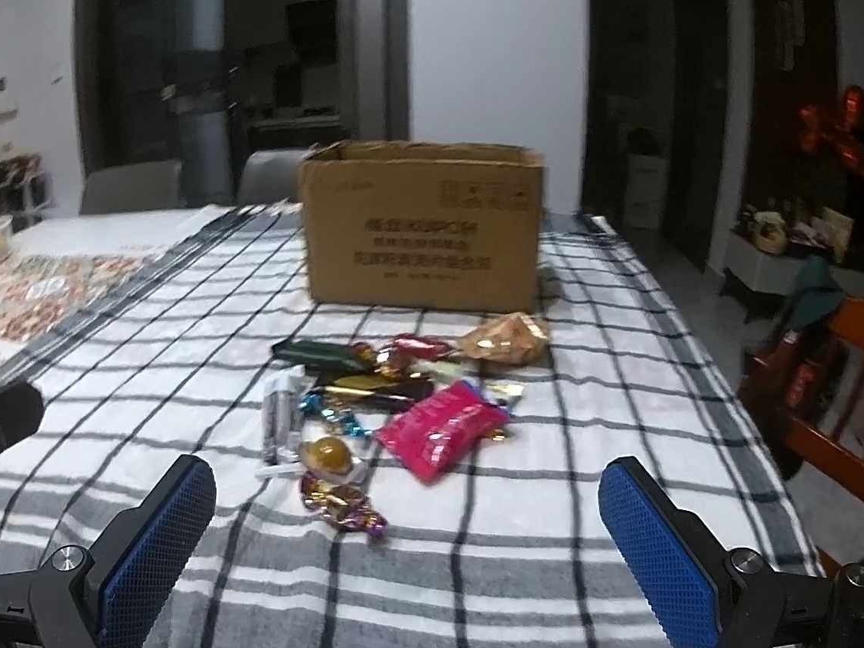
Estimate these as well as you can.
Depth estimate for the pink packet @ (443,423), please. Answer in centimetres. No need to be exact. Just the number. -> 28
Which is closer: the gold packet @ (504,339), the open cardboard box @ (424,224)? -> gold packet
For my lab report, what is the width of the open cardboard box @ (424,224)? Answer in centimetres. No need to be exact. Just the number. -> 23
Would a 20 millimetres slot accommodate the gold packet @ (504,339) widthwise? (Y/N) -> N
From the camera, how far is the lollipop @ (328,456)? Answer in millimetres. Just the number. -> 271
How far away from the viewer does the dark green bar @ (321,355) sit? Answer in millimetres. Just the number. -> 364
